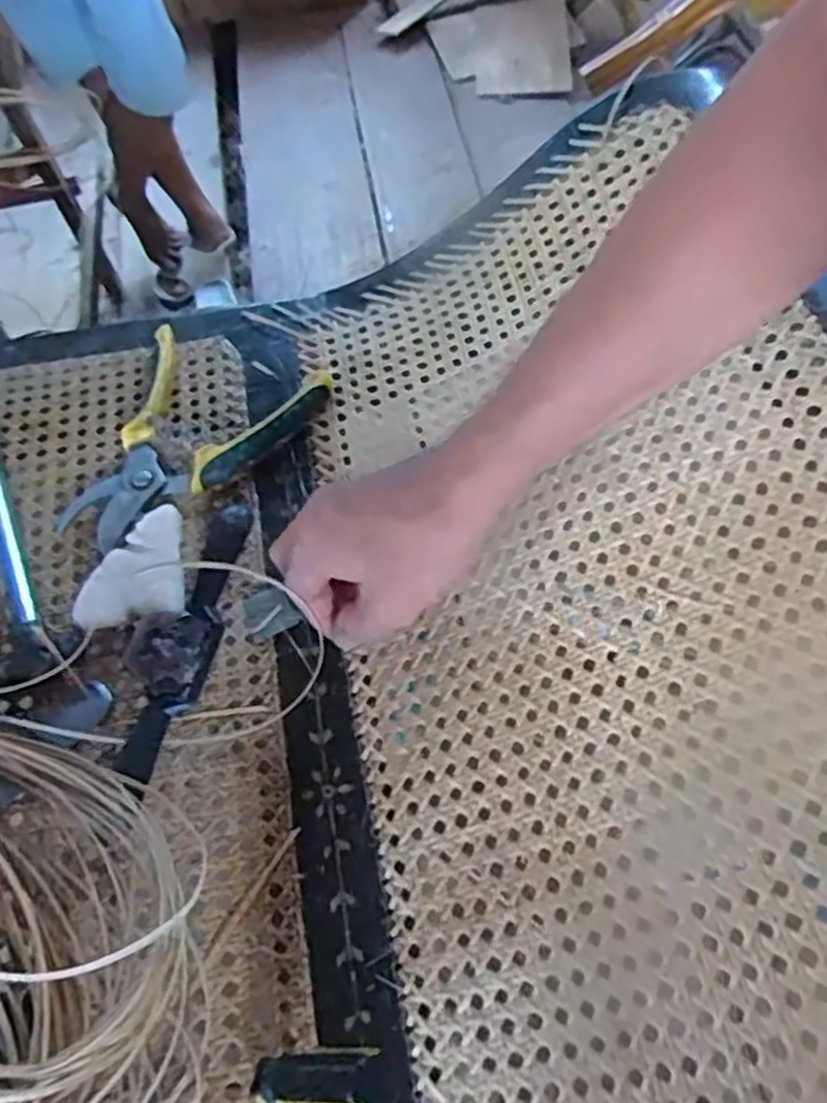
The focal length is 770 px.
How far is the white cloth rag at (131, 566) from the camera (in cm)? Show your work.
Edges: (167, 504), (167, 616)
Actual span across the view: about 6.8 cm
Span in the image = 616 - 504 = 112 px
Distance from the camera = focal length * actual span / span in the image = 770 * 6.8 / 112 = 46.8 cm
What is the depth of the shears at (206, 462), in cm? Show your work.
Edges: (170, 324), (62, 532)
Actual span across the view: about 15.6 cm
Span in the image = sqrt((170 - 62)^2 + (532 - 324)^2) = 234 px
Distance from the camera = focal length * actual span / span in the image = 770 * 15.6 / 234 = 51.3 cm
